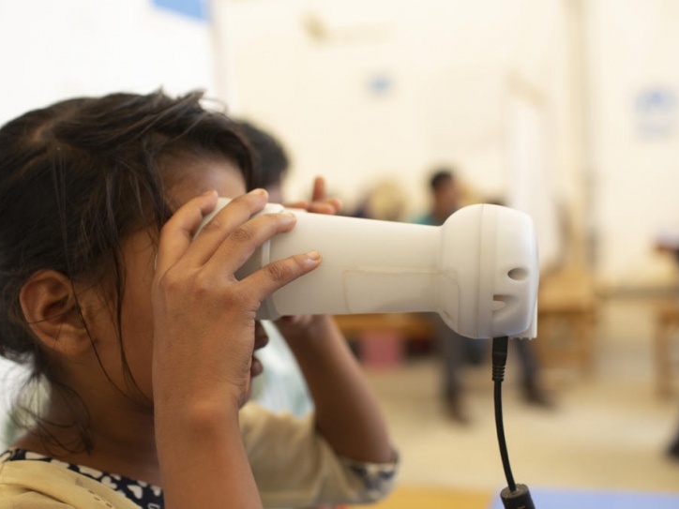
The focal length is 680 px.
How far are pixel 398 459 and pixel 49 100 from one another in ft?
2.42

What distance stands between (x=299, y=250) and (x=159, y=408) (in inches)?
6.5

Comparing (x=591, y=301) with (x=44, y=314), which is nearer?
(x=44, y=314)

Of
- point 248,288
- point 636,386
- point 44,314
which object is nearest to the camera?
point 248,288

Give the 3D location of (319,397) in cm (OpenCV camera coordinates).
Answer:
(-3, 18, 85)

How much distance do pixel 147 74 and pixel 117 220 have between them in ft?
2.68

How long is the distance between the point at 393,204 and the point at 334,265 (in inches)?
179

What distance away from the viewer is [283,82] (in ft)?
18.6

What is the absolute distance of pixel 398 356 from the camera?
411 centimetres

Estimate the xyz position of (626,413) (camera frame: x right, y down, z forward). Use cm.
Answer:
(126, 70, 309)

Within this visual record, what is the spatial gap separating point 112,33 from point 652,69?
4726mm

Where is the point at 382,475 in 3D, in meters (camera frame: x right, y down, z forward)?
(0.05, 0.28, 0.87)

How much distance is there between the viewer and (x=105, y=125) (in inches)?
24.9

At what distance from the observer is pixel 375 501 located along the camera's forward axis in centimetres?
89

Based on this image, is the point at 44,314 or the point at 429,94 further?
the point at 429,94

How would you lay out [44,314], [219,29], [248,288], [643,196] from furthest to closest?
[643,196] > [219,29] > [44,314] > [248,288]

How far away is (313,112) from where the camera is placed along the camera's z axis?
5.59m

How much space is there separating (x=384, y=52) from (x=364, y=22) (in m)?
0.30

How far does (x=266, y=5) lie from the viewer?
5.64 m

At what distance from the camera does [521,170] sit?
13.2 feet

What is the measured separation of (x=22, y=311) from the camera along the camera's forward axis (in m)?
0.63

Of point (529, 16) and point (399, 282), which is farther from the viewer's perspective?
point (529, 16)

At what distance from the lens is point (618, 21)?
16.7 feet
